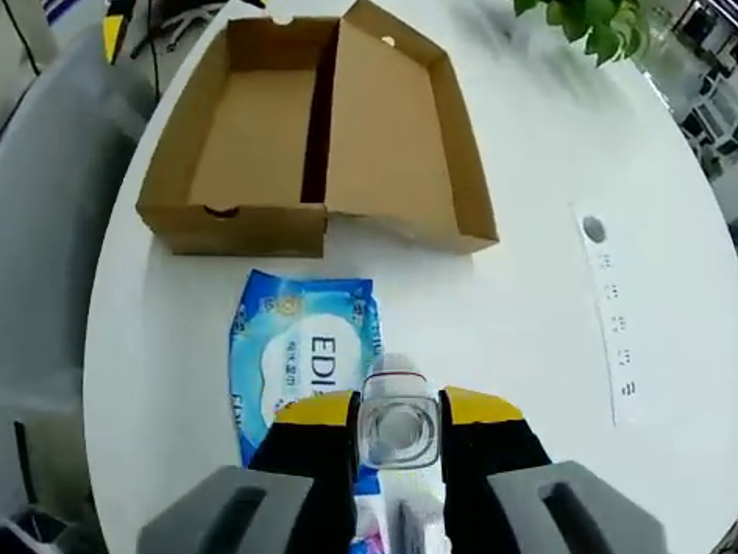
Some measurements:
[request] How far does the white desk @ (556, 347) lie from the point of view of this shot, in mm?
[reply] Approximately 296 mm
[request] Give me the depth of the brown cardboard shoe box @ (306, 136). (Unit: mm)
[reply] Approximately 347 mm
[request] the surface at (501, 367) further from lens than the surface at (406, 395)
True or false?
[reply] True
